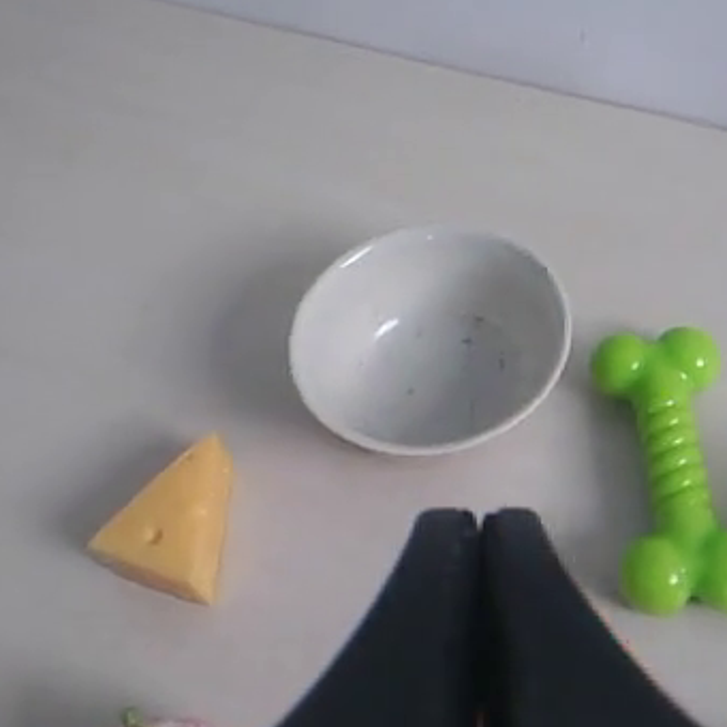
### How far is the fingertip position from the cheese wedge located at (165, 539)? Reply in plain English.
Measured at the fingertips, my distance to the cheese wedge located at (165, 539) is 35.3 centimeters.

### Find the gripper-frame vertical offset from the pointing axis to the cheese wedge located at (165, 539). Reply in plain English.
The TCP, moving up or down in the gripper's frame to center on the cheese wedge located at (165, 539), needs to go 17.7 centimeters down.

